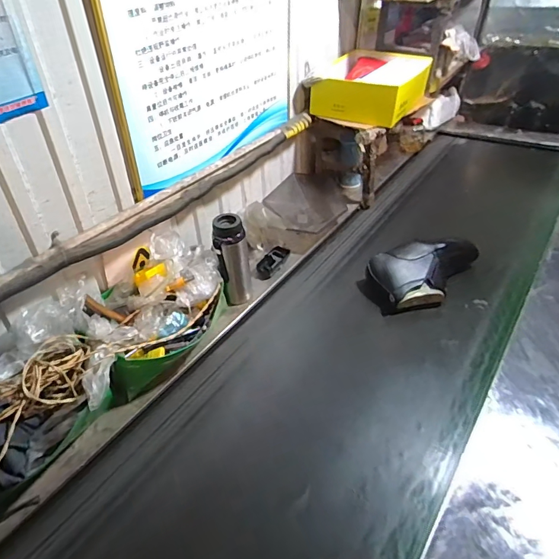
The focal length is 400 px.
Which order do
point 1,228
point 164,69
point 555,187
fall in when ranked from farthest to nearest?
point 555,187 > point 164,69 > point 1,228

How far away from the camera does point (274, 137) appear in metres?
1.177

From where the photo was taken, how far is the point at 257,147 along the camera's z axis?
1132 mm

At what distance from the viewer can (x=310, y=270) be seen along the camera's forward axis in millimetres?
1208

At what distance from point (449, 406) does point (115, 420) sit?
2.123 feet

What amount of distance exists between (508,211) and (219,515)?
117.0 cm

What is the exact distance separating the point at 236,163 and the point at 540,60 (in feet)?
3.984

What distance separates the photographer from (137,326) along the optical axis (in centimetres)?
85.7

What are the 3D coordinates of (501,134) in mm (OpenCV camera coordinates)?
(830, -573, 1636)

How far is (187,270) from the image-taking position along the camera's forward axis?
947 mm

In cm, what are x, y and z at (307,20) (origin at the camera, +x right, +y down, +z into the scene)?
(8.2, -77.5, 112.2)

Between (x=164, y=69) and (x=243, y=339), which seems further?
(x=243, y=339)

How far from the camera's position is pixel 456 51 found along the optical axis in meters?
1.261

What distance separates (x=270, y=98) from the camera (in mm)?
1152

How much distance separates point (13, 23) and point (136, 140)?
322 millimetres

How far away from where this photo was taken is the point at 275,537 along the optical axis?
27.54 inches

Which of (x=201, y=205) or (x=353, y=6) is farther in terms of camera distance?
(x=353, y=6)

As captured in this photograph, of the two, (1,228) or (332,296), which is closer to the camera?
(1,228)

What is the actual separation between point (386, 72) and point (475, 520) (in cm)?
119.7

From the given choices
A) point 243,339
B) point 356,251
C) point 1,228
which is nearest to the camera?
point 1,228

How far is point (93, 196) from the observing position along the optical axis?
0.792 meters

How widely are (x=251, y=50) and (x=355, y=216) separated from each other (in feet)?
2.183

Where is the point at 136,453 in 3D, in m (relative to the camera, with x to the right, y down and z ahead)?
(-0.284, 0.329, 0.805)
